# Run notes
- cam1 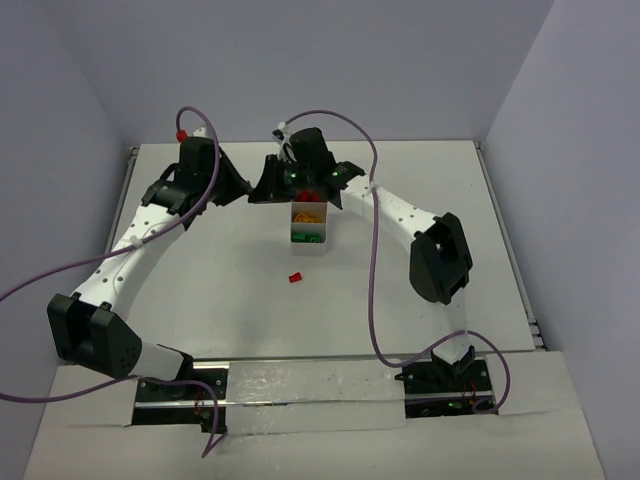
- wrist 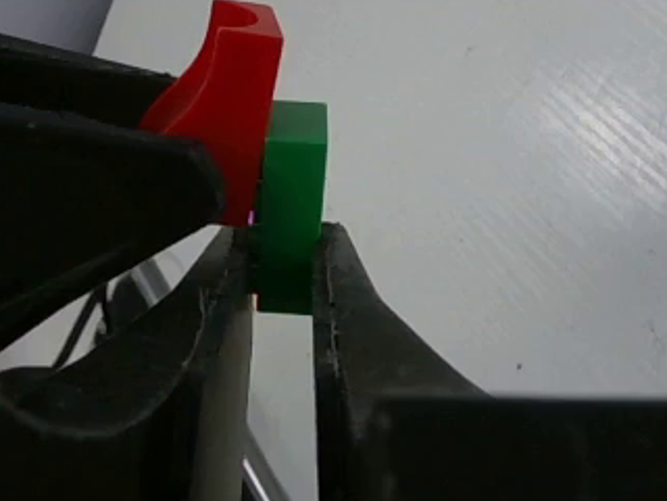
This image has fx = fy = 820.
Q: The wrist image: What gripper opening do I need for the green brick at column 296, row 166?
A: My estimate is 0.4 in.
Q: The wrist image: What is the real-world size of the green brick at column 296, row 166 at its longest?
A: I'd guess 1.4 in.
